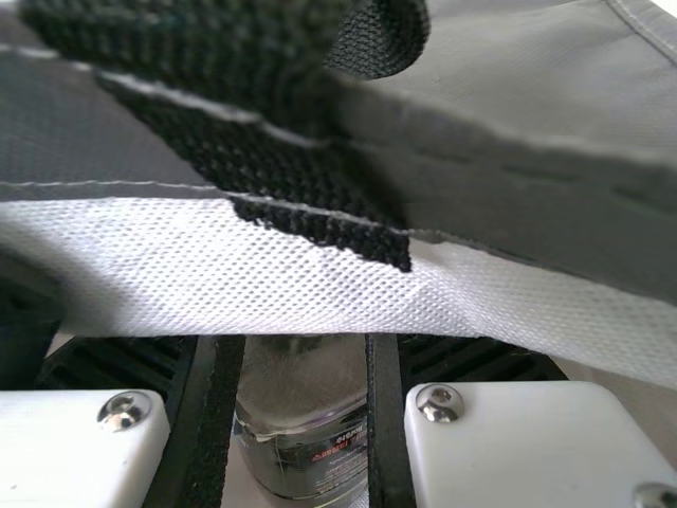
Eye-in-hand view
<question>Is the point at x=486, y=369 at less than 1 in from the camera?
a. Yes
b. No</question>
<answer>b. No</answer>
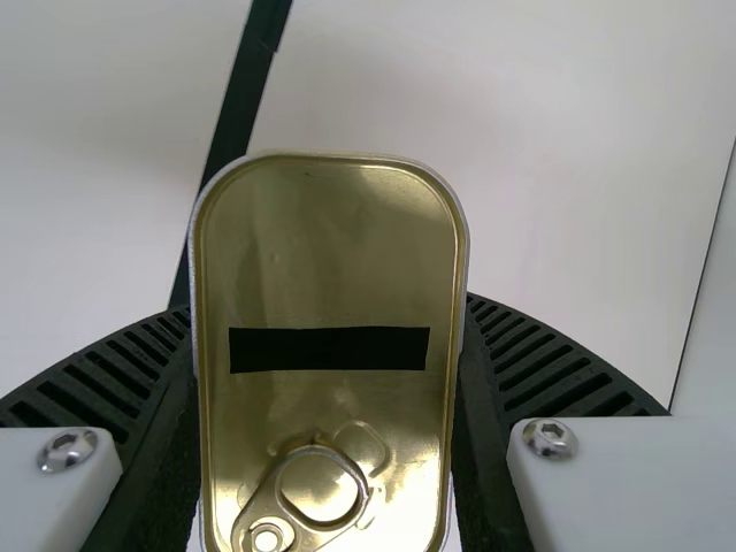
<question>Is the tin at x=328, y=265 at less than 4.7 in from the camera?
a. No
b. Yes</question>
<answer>b. Yes</answer>
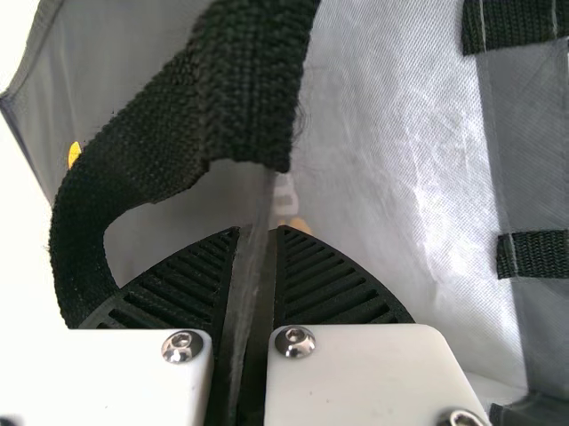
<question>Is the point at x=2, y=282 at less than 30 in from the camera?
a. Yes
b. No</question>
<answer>a. Yes</answer>
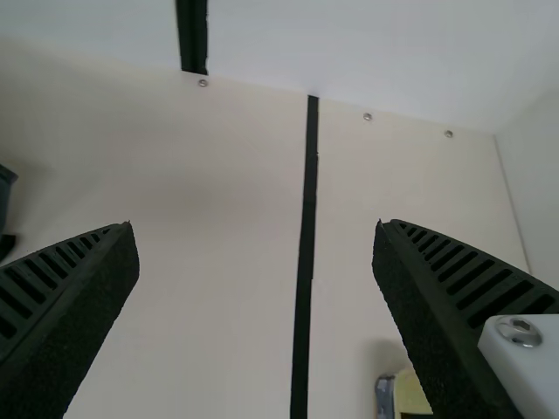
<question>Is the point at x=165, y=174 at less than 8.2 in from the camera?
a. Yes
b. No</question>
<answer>b. No</answer>
